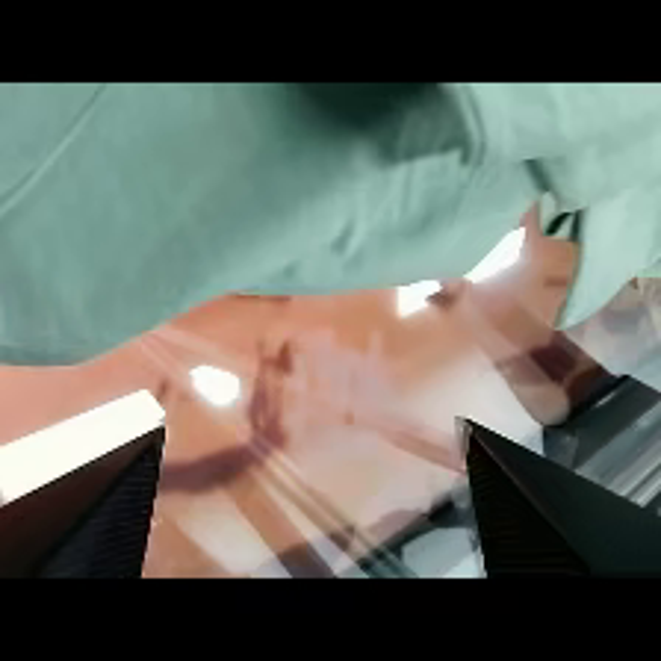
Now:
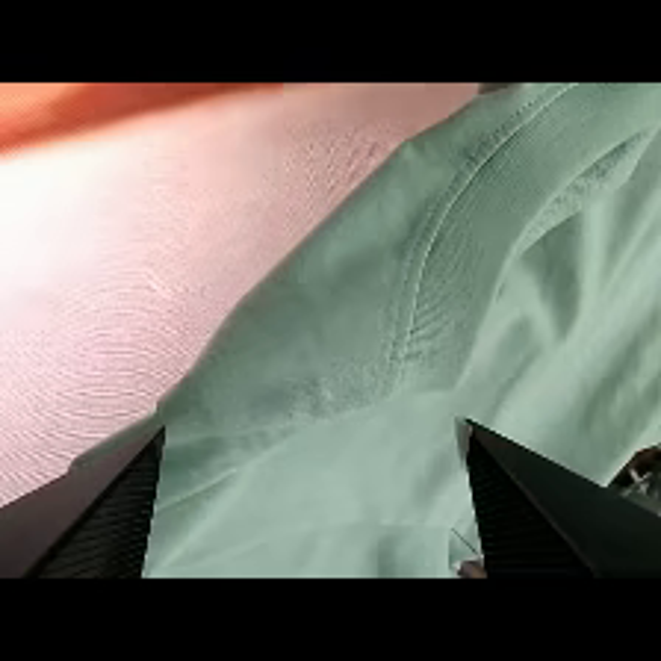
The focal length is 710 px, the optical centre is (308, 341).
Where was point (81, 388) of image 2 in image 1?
out of view
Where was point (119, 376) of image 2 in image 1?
out of view
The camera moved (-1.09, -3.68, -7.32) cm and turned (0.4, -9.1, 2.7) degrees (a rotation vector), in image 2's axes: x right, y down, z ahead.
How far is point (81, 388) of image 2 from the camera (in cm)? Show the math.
Same point in image 1: out of view, so can't triangulate
Depth ≈ 20.6 cm
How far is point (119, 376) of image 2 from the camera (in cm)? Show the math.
Same point in image 1: out of view, so can't triangulate
Depth ≈ 21.2 cm
